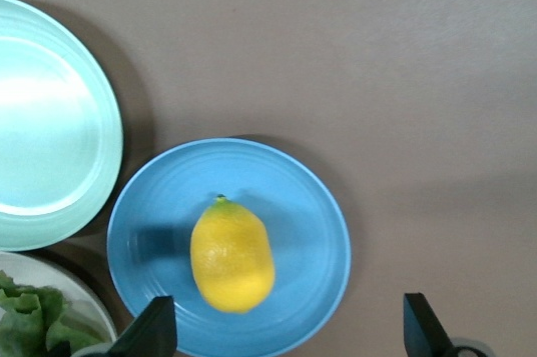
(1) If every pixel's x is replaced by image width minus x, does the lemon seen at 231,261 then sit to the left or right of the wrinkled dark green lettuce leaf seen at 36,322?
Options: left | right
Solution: left
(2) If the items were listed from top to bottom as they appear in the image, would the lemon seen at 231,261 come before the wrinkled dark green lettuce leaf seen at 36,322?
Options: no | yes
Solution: yes
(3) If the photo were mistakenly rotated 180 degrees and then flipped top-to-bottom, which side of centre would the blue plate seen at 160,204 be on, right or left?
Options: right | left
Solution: right
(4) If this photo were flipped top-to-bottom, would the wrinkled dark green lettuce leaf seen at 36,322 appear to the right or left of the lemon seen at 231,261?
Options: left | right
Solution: left
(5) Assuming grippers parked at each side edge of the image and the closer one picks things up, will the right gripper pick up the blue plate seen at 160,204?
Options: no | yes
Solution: no
